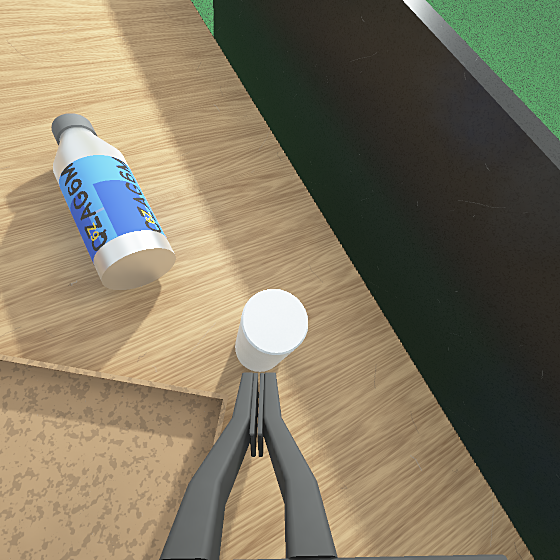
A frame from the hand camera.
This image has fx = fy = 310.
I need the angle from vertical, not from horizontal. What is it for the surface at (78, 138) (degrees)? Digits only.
66
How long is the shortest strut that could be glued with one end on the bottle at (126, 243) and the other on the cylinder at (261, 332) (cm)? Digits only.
7.1
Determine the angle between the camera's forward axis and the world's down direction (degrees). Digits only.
25
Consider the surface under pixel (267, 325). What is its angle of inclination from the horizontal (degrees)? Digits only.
0
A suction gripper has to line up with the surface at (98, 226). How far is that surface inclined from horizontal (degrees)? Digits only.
26
